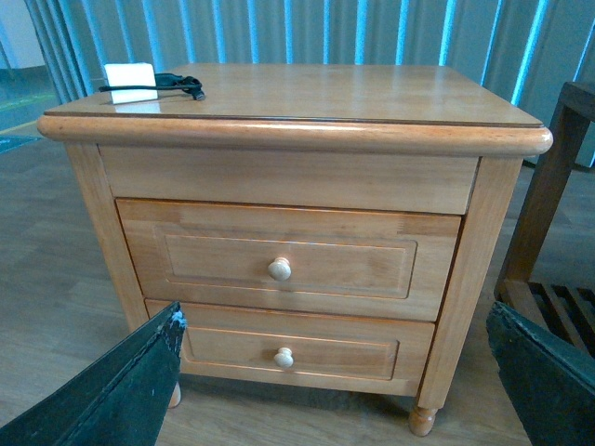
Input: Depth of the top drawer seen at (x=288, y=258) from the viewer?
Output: 17 in.
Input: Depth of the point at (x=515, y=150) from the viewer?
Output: 12 in.
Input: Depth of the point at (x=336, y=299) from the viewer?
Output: 18 in.
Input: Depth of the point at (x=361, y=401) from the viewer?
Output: 25 in.
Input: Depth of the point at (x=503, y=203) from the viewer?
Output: 14 in.
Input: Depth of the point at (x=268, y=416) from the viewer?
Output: 24 in.
